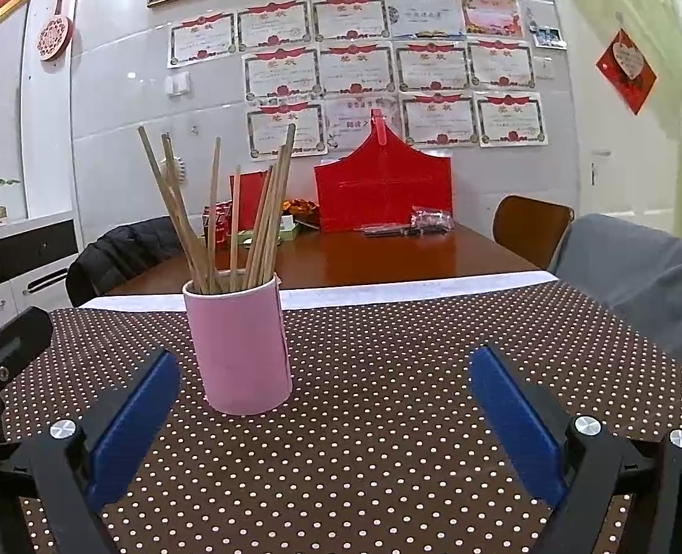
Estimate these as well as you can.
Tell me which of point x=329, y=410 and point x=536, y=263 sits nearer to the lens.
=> Point x=329, y=410.
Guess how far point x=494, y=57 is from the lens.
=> 113.9cm.
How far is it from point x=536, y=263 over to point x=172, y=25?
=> 150.1cm.
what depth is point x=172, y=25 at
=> 112.2cm.
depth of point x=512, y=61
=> 113.9cm.
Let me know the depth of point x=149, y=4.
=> 106.5cm.
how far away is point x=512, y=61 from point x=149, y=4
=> 144.2cm.
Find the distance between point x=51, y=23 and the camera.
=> 101.2cm.
